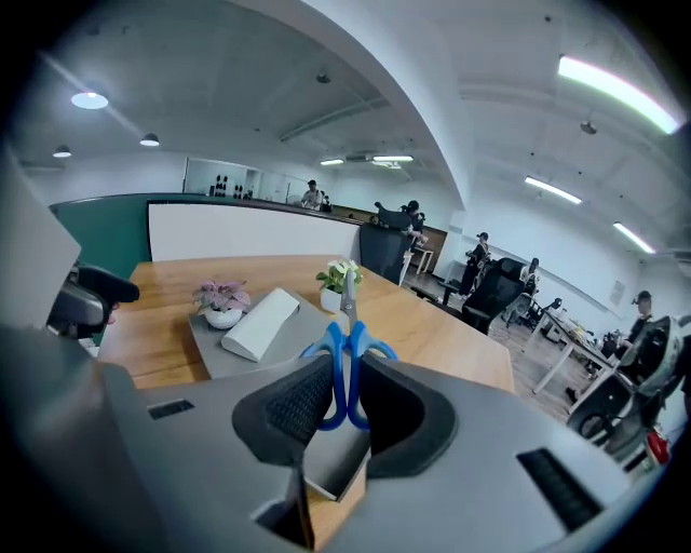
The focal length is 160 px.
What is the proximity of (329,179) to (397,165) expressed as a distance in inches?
106.91

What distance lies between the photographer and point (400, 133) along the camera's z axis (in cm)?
297.9

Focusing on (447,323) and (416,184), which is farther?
(416,184)

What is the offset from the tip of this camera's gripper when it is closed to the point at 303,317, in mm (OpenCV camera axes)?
(-80, 29, 212)

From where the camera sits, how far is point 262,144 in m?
4.20

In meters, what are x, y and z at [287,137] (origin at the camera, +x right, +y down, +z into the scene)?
(-1.952, -4.556, 4.241)

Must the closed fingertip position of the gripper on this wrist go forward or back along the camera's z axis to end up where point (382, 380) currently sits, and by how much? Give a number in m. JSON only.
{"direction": "back", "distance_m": 0.027}

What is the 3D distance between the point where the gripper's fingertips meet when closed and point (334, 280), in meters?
0.30

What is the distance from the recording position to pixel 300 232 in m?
0.78

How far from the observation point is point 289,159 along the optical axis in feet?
16.30

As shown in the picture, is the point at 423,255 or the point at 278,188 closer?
the point at 423,255

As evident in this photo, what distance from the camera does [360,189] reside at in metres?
5.36

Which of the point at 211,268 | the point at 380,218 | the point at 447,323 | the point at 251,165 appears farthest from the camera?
the point at 251,165

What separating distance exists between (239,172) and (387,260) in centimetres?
614.5

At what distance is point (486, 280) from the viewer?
124.9 centimetres

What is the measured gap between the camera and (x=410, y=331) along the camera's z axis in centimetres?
45.1

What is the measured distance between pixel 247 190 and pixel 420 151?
5.50 m

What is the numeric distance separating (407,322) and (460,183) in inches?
134.32

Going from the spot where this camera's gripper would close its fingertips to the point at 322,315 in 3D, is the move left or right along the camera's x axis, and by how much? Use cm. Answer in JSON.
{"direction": "left", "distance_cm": 4.6}

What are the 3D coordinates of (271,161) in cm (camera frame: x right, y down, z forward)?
(-261.2, -397.1, 466.9)

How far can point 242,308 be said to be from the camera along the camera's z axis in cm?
22.7

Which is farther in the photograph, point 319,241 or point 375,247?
point 375,247

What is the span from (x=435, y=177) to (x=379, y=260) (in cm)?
457.3

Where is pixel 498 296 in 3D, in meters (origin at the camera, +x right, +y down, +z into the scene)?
(1.263, 0.169, 1.074)

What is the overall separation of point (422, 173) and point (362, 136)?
6.764 ft

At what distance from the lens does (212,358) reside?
0.17 m

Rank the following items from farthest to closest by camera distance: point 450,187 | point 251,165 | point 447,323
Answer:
1. point 251,165
2. point 450,187
3. point 447,323
